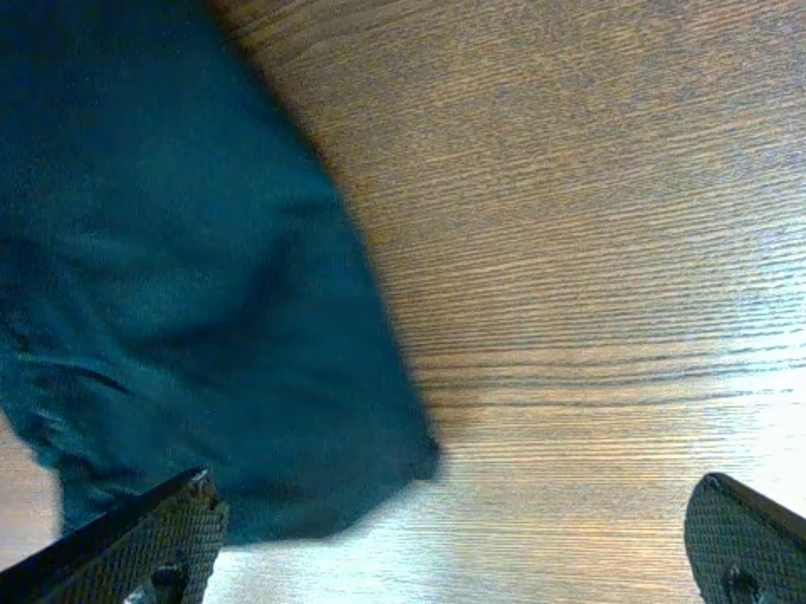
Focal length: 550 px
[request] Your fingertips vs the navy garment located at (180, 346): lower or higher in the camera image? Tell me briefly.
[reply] In the camera image, the fingertips appear lower than the navy garment located at (180, 346).
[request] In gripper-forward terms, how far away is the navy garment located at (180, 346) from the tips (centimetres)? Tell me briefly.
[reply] The navy garment located at (180, 346) is 17.4 cm ahead.
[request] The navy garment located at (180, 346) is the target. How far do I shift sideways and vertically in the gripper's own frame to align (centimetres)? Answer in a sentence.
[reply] It's 14.4 cm to the left and 6.8 cm down in the gripper's frame.
